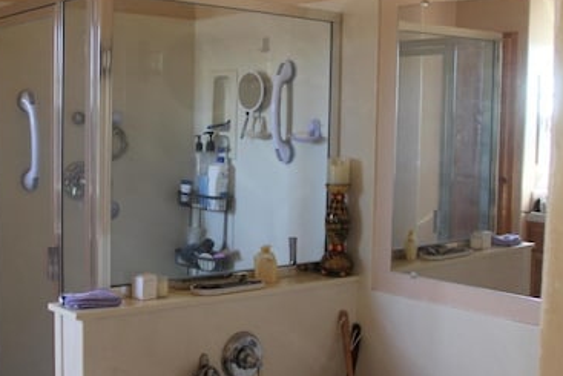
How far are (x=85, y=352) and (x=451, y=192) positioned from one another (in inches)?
47.9

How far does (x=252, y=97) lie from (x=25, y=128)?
2.86 feet

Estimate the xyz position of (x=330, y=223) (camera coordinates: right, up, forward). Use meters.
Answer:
(0.17, -0.12, 2.67)

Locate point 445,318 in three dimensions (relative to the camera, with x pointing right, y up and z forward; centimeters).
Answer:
(50, -40, 243)

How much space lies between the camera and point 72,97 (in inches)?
96.7

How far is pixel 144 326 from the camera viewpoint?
7.02ft

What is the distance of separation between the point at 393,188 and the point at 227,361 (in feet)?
2.59

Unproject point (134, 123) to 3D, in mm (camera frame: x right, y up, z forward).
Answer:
(-502, 220, 2582)

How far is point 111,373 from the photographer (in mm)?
2077

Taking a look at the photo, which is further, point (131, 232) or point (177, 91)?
point (177, 91)

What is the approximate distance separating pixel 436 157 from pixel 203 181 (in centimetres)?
94

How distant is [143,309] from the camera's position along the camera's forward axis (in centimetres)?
212

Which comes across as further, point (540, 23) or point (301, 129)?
point (301, 129)

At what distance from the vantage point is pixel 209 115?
119 inches

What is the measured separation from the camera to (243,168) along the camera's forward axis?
9.86 feet

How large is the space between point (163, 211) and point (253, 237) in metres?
0.37

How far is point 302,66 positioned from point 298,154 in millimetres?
320

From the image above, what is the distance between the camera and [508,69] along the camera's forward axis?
7.45ft

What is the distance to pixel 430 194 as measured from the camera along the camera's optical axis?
2504mm

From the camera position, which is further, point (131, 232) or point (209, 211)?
point (209, 211)

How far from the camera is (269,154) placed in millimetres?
2961
